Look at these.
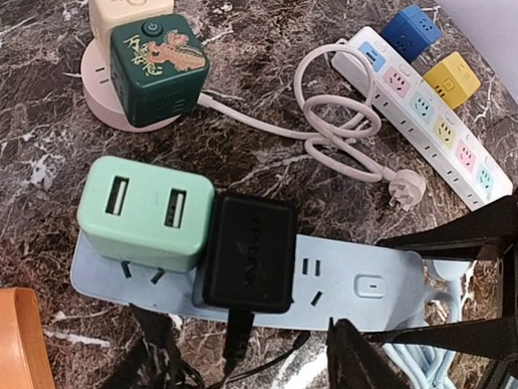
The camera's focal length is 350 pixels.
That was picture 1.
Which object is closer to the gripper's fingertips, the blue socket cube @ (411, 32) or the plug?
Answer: the plug
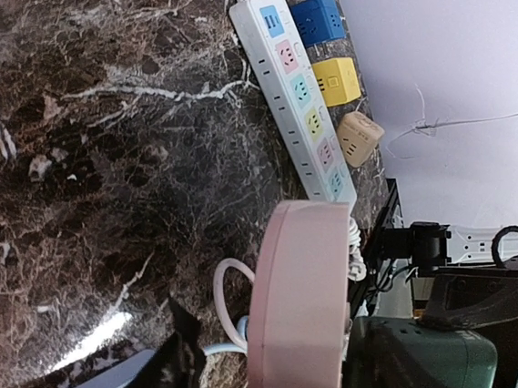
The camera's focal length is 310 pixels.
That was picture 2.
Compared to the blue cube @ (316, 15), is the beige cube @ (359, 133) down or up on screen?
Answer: down
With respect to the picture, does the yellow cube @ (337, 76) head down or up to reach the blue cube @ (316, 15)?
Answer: up
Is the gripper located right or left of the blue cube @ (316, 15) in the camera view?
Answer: left
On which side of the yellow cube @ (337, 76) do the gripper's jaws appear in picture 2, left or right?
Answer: left
